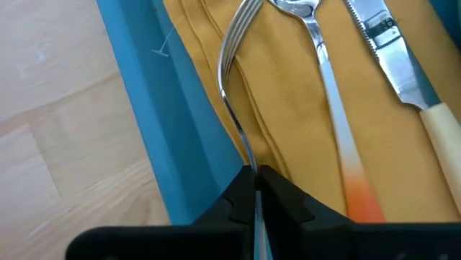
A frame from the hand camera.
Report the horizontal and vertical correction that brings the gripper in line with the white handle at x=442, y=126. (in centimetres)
8.0 to the right, 2.4 up
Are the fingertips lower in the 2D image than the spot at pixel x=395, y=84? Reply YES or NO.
YES.
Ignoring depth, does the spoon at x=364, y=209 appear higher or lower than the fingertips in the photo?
Lower.
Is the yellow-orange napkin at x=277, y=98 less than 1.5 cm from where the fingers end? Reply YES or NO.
NO.
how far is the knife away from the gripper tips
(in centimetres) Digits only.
9.0
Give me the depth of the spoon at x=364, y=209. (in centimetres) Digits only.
10.4
